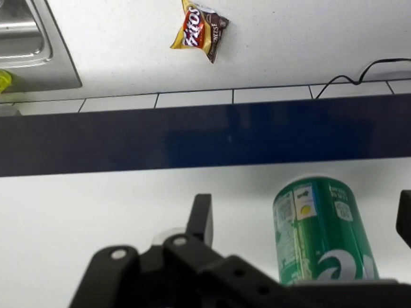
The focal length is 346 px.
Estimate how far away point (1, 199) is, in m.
0.245
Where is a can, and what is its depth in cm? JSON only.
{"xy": [319, 227], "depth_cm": 19.7}
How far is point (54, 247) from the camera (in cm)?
28.7
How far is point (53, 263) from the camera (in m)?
0.303
